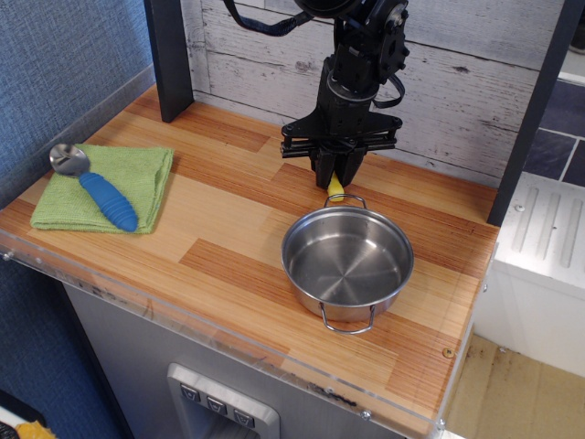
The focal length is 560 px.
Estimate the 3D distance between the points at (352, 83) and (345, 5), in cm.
10.9
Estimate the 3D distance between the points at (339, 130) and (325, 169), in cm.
4.3
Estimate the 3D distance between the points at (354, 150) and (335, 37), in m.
0.101
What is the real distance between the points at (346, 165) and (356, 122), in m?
0.053
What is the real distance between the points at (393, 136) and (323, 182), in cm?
7.2
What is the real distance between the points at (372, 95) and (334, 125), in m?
0.041
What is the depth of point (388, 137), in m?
0.478
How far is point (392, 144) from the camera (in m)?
0.481
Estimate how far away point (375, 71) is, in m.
0.403
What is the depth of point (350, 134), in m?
0.451
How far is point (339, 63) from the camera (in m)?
0.404
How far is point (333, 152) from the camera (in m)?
0.462
